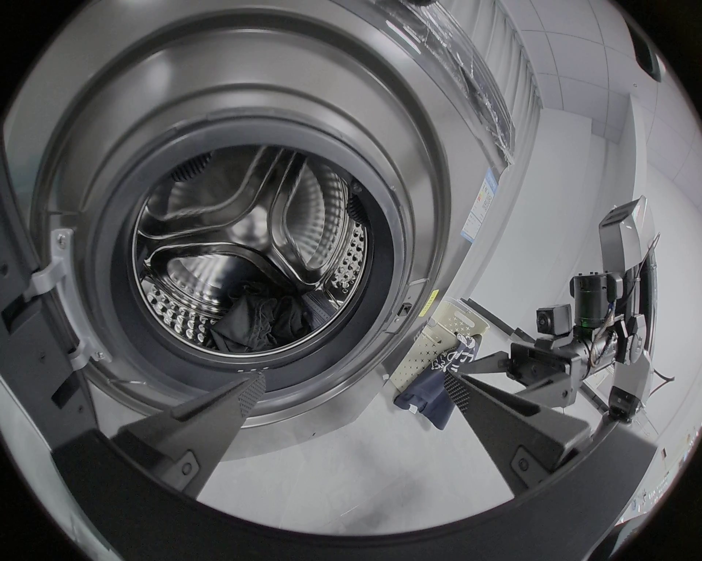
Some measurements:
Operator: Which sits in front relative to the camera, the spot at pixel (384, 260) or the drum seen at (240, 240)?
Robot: The spot at pixel (384, 260) is closer.
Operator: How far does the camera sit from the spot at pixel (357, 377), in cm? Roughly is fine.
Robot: Roughly 32cm from the viewpoint.
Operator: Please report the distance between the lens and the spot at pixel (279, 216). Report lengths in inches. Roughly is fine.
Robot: I'd estimate 15in.
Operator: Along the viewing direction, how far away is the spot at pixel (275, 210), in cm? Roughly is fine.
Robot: The camera is 37cm from the spot at pixel (275, 210).
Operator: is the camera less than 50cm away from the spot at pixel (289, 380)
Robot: yes
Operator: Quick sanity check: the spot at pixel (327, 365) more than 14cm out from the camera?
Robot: yes
